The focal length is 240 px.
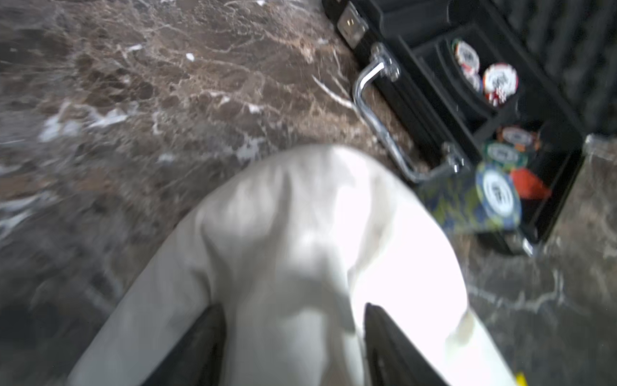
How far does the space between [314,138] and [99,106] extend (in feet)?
0.495

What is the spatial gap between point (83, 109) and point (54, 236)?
0.073m

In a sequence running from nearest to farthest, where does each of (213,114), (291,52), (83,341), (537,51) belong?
(83,341)
(213,114)
(291,52)
(537,51)

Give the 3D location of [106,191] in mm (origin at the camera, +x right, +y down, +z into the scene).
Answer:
(-119, -1, 133)

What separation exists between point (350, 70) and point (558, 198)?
0.240m

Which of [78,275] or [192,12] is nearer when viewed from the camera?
[78,275]

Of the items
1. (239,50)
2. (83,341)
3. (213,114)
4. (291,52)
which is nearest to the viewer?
(83,341)

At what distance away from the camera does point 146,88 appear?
15.7 cm

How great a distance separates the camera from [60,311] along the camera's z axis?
114mm

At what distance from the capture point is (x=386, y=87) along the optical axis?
0.231 metres

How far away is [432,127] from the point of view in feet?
0.723

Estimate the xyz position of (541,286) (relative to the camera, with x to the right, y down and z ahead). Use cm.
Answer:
(23.2, 8.7, 26.2)

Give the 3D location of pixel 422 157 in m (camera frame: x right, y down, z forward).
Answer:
(0.111, -0.033, 0.242)

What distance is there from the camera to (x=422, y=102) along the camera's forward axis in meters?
0.215

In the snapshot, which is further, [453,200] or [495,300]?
[495,300]

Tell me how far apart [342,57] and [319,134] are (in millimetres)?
93

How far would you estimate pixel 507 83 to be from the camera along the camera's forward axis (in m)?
0.308

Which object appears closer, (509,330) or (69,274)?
(69,274)

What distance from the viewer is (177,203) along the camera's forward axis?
5.78 inches

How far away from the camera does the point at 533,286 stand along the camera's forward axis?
0.843ft

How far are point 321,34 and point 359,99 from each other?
0.263ft

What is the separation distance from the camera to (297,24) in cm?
22.9
